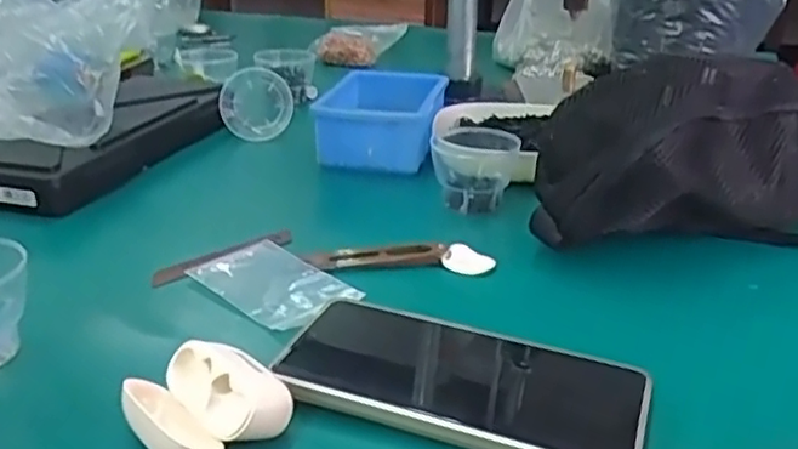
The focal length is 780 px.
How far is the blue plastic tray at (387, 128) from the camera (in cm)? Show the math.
Endpoints: (310, 106), (442, 106)
True size ≈ 11.5 cm
Apparent size = 442 − 310 = 132 px
Depth = focal length × true size / apparent size = 780 × 11.5 / 132 = 68.0 cm
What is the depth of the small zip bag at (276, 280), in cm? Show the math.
Endpoints: (188, 271), (364, 295)
True size ≈ 10.3 cm
Apparent size = √((364 − 188)² + (295 − 271)²) = 178 px
Depth = focal length × true size / apparent size = 780 × 10.3 / 178 = 45.1 cm
